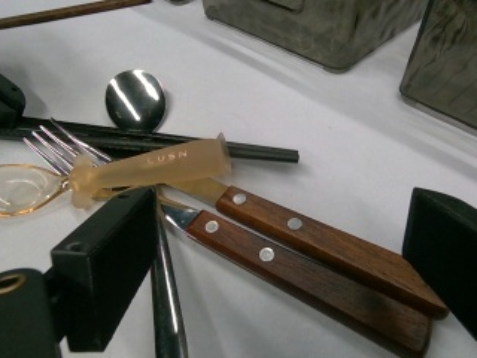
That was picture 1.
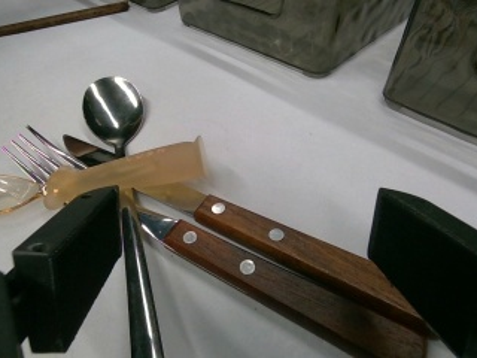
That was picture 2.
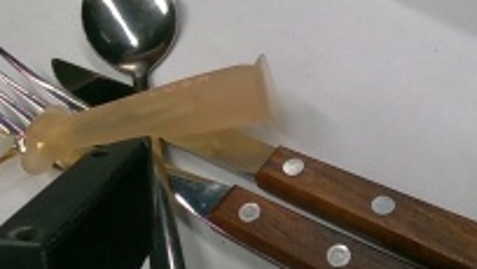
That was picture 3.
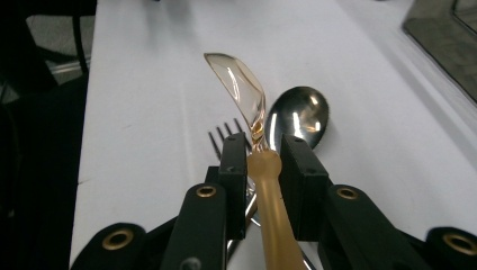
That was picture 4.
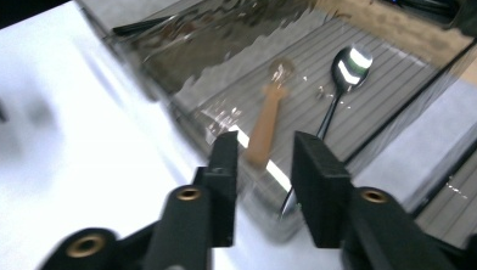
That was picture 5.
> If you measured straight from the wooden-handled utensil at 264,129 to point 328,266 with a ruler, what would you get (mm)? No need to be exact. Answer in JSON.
{"result_mm": 112}
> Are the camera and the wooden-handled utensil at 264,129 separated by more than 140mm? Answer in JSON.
{"result": true}
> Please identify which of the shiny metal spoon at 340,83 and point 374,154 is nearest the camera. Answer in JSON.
{"result": "point 374,154"}
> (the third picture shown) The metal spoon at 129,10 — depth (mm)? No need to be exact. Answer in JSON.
{"result_mm": 205}
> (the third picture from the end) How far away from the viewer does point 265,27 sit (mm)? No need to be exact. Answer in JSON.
{"result_mm": 198}
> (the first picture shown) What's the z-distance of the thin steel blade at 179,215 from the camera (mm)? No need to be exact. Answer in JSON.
{"result_mm": 144}
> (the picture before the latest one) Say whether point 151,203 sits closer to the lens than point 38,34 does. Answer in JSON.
{"result": true}
